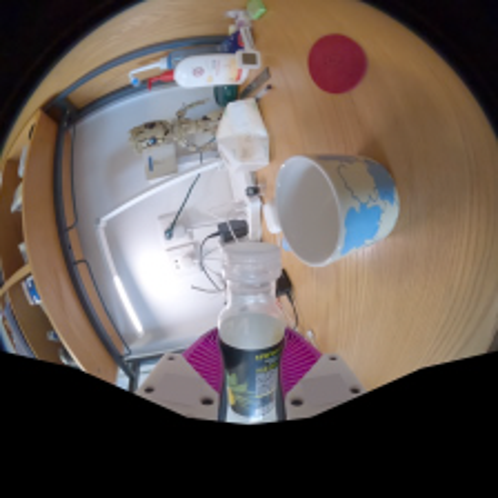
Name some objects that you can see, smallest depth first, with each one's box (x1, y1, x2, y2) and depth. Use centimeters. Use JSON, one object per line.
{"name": "white blue mug", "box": [276, 156, 400, 267], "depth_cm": 16.3}
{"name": "white plastic container", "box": [216, 98, 269, 171], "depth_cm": 29.7}
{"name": "green object", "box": [213, 84, 238, 107], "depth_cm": 34.5}
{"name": "white power strip", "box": [227, 169, 262, 242], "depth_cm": 42.4}
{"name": "black power adapter", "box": [218, 220, 249, 242], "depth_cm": 44.1}

